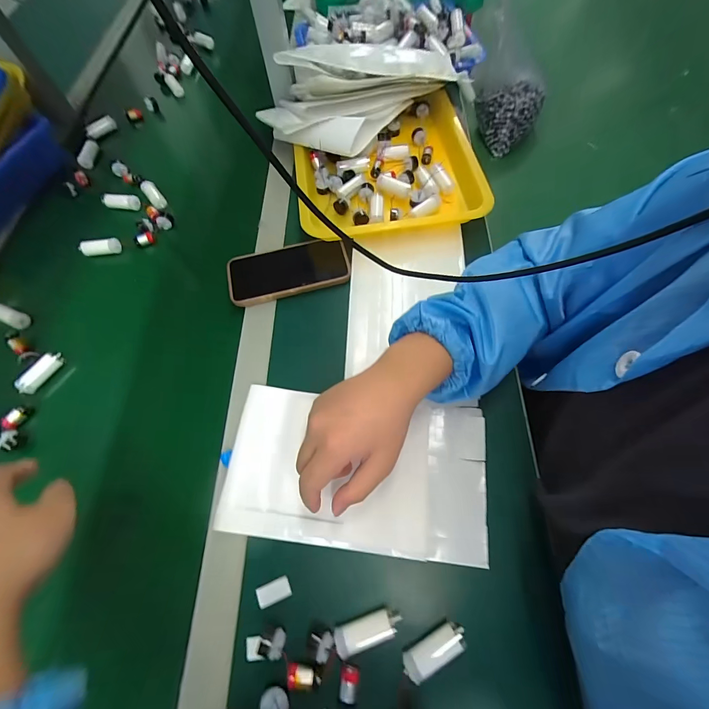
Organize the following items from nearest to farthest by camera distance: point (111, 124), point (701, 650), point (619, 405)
point (701, 650)
point (619, 405)
point (111, 124)

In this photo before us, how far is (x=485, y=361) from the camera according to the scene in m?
0.31

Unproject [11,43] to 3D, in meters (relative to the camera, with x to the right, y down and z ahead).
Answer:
(-0.567, -0.514, 0.553)

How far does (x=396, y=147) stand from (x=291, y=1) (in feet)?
2.34

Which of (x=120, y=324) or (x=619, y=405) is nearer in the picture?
(x=619, y=405)

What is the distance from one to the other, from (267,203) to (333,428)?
366 mm

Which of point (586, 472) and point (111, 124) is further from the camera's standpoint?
point (111, 124)

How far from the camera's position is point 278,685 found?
28.0 centimetres

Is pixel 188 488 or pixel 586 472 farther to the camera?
pixel 188 488

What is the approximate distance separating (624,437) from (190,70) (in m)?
0.99

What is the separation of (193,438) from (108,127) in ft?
2.03

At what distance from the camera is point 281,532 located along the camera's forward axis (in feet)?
1.07

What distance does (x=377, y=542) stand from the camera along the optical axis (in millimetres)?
327

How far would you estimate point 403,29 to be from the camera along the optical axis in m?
0.60

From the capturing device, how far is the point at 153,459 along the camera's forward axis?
0.52 meters

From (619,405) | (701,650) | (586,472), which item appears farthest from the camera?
(586,472)

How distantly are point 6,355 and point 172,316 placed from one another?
0.685 feet

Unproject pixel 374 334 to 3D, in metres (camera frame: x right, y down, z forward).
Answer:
(0.027, -0.026, 0.443)

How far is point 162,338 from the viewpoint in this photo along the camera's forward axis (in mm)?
566

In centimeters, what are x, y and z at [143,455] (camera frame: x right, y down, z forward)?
(-32.5, 15.6, 51.6)

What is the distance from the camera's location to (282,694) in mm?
274

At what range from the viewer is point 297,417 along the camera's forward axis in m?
0.38

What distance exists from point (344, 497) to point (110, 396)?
0.42m
